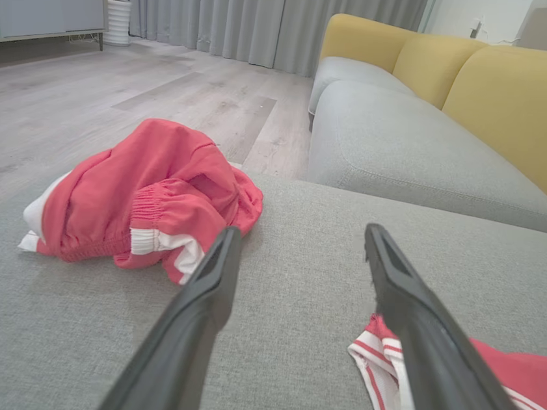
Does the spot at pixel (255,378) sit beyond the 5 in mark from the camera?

yes

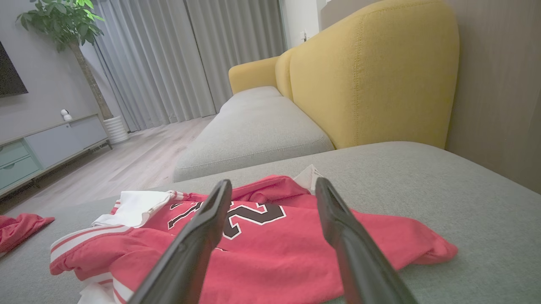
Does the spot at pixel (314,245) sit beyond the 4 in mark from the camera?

yes

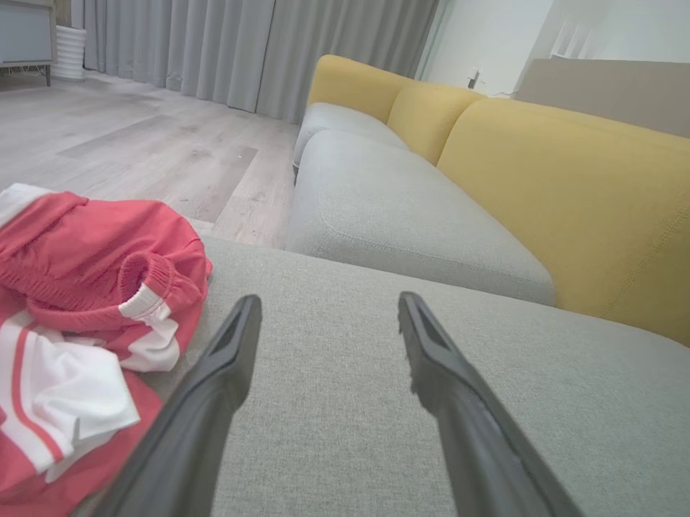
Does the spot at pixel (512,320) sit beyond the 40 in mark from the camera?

no

